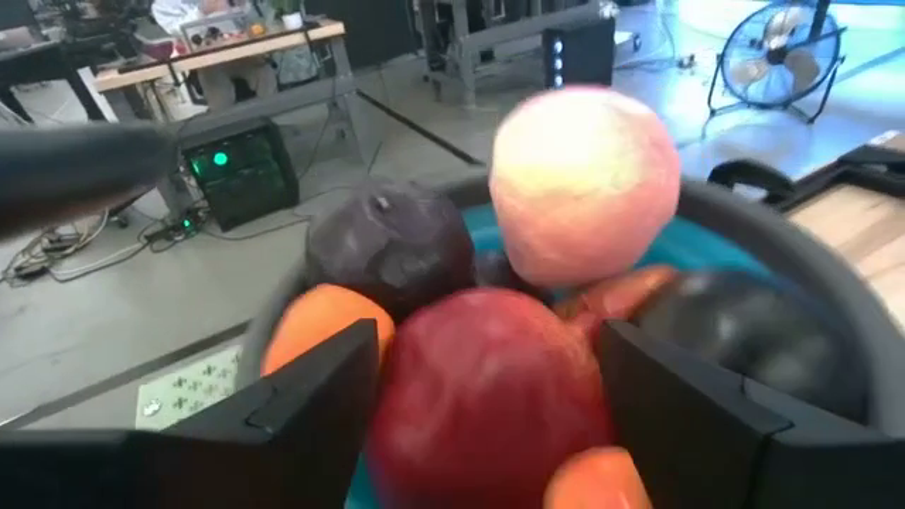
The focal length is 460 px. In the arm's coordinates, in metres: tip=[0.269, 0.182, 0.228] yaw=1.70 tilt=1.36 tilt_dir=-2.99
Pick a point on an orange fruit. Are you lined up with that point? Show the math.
Orange fruit: pixel (328, 308)
Spot straight below the gripper: (499, 352)
Error right in the picture ~ -0.049 m
Error up in the picture ~ 0.026 m
Picture right, in the arm's axes = (cos(yaw), sin(yaw)) = (cos(1.70), sin(1.70)) = (-0.129, 0.992)
Picture up, in the arm's axes = (-sin(yaw), cos(yaw)) = (-0.992, -0.129)
Move = error right * picture right + error up * picture up = -0.049 * (-0.129, 0.992) + 0.026 * (-0.992, -0.129) = (-0.019, -0.052) m
New position = tip + move = (0.269, 0.182) + (-0.019, -0.052) = (0.250, 0.130) m
Length of the move = sqrt((-0.019)**2 + (-0.052)**2) = 0.055 m
Lined up (within 0.02 m)? 0.055 >= 0.02, so no
